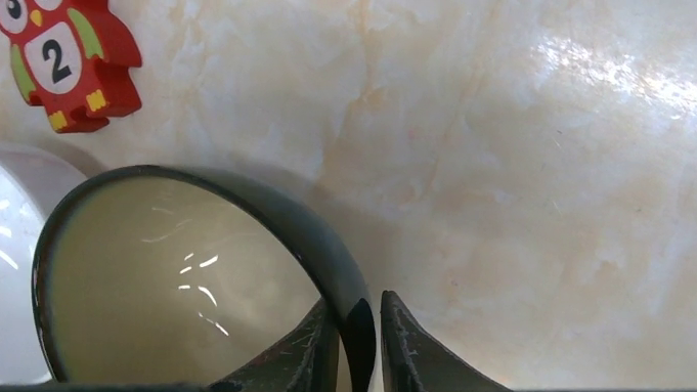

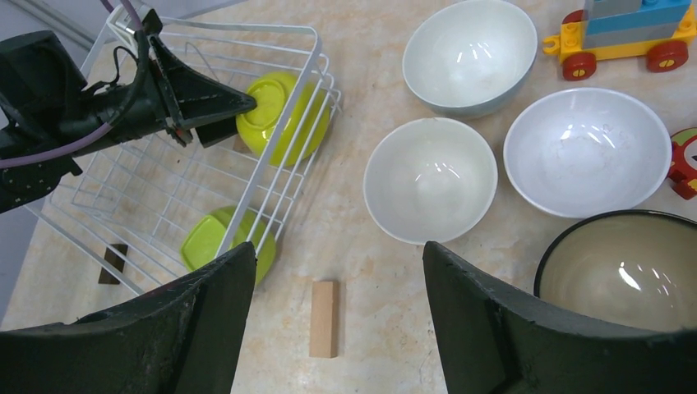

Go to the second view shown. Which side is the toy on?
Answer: right
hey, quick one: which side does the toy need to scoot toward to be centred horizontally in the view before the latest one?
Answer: right
